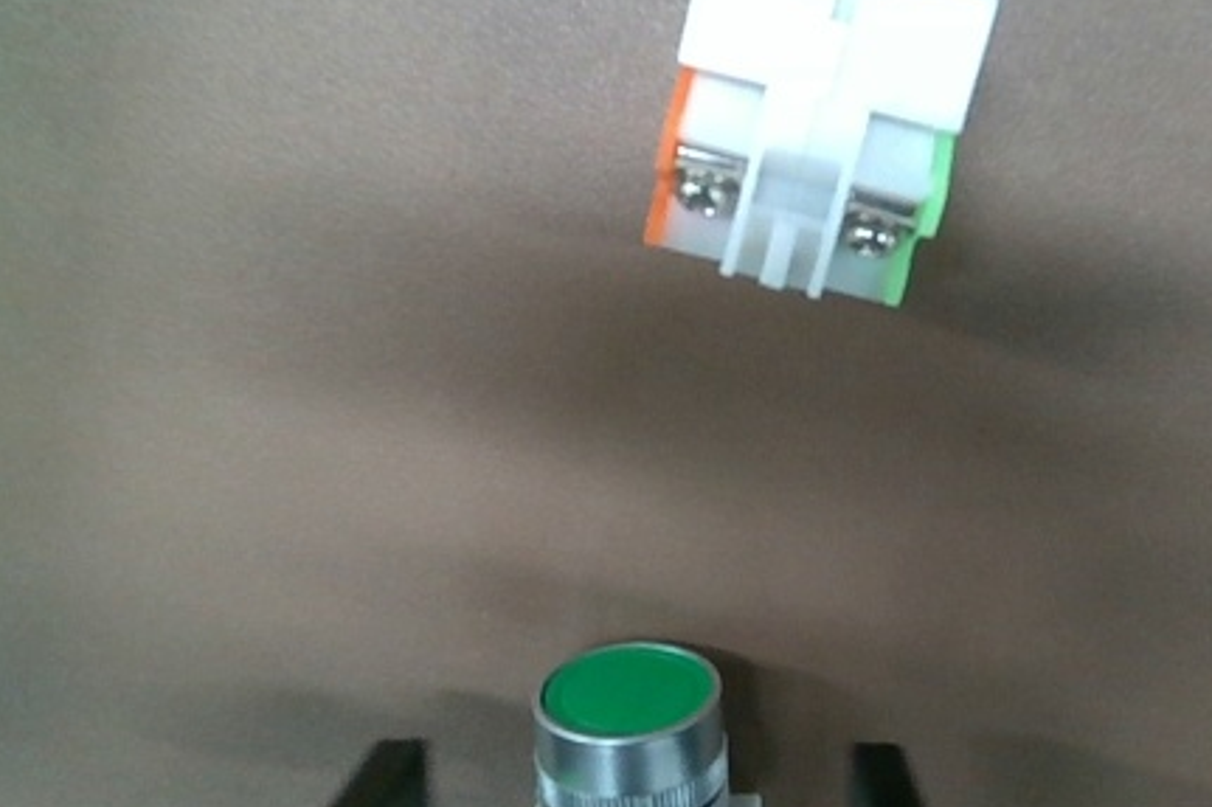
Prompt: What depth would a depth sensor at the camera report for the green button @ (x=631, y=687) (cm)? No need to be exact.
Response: 15 cm

